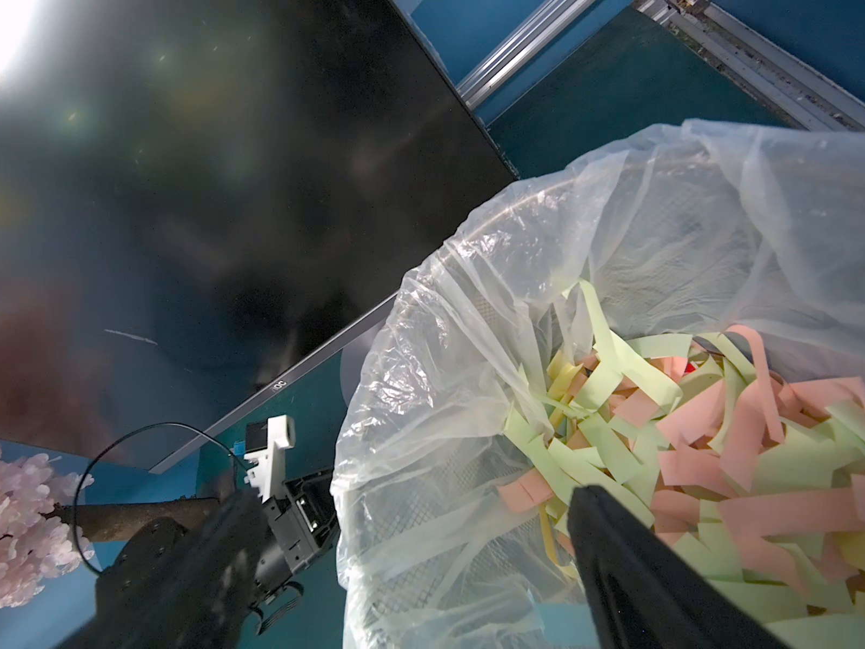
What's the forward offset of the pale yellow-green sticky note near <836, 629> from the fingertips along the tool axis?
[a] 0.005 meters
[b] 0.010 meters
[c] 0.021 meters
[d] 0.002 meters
c
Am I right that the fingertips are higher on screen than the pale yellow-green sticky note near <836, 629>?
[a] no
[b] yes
b
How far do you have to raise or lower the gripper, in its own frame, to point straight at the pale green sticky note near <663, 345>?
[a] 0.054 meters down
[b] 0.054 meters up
a
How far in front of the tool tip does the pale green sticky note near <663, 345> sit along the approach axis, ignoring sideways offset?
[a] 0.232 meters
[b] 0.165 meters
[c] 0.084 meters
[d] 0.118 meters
b
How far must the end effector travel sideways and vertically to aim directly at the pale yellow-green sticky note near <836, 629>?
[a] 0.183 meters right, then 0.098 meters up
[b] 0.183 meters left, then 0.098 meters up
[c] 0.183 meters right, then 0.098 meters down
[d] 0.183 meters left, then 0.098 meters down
c
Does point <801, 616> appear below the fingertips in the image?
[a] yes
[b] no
a
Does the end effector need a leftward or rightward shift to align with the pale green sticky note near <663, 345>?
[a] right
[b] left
a
